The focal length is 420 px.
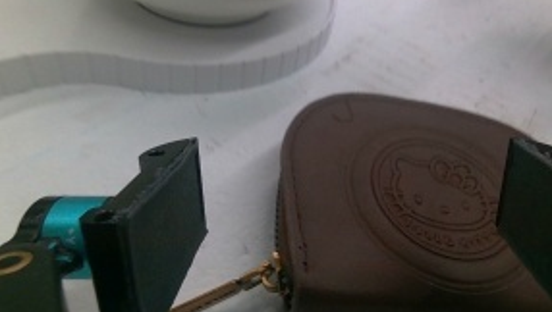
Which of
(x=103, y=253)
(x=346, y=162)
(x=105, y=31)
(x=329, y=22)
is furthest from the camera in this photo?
(x=329, y=22)

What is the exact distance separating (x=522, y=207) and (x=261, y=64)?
13.1 centimetres

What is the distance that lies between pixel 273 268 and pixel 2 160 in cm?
10.1

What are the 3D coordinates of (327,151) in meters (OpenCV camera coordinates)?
(0.018, -0.002, 0.140)

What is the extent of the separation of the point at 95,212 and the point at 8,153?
0.340 ft

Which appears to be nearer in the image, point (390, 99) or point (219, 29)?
point (390, 99)

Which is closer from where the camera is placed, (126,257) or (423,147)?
(126,257)

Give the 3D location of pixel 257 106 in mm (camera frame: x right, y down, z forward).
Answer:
(-8, -22, 188)

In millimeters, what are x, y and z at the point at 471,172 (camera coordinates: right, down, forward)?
(70, 6, 143)

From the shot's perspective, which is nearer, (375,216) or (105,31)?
(375,216)

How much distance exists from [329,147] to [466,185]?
0.160ft

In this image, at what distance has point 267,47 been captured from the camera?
19.6cm

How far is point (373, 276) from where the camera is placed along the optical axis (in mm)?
111

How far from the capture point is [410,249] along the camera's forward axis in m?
0.12

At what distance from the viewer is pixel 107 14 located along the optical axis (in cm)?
19.2

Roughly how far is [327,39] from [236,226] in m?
0.13

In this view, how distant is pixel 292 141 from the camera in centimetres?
14.1

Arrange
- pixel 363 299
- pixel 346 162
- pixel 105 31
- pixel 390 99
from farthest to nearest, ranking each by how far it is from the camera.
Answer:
pixel 105 31 > pixel 390 99 > pixel 346 162 > pixel 363 299

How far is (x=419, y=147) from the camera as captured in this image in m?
0.15

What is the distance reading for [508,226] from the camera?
9.3 cm

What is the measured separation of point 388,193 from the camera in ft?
0.43

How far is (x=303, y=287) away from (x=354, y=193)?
0.116 ft

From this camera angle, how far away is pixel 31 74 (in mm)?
171
